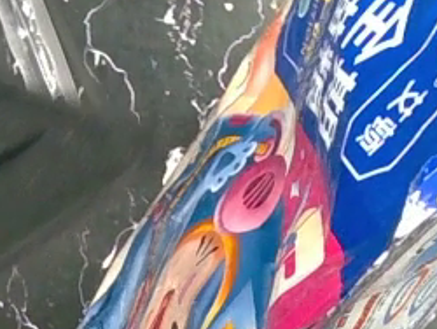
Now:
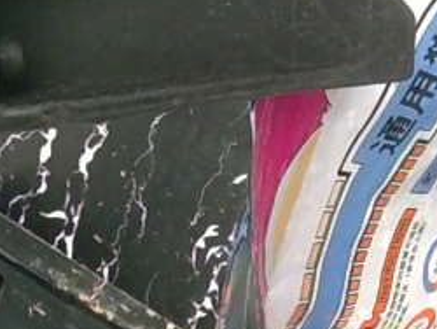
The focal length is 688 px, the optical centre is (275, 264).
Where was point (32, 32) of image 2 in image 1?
moved
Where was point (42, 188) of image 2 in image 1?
out of view
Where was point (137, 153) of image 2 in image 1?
[4, 279]
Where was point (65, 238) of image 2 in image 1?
out of view
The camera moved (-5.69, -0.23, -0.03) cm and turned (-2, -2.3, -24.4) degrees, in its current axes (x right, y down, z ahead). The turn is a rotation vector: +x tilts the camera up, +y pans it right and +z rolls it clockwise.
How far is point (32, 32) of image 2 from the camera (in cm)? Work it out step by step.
In image 1: it moved, so can't triangulate
Estimated depth ≈ 9.5 cm
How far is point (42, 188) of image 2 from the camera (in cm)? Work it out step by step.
In image 1: out of view, so can't triangulate
Estimated depth ≈ 51.5 cm
